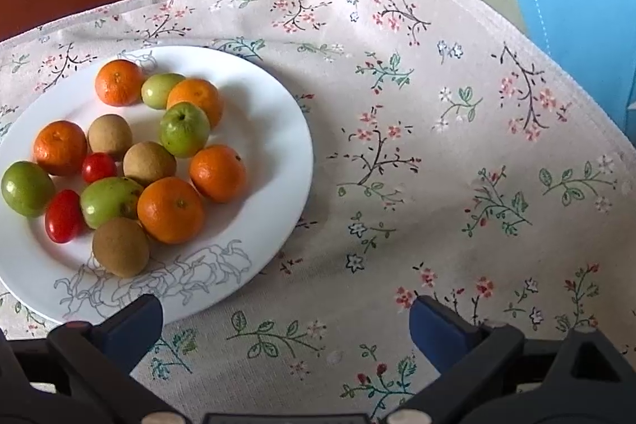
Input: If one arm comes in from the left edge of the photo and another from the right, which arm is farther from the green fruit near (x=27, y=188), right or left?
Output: Right
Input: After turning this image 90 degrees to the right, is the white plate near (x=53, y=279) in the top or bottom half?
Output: Top
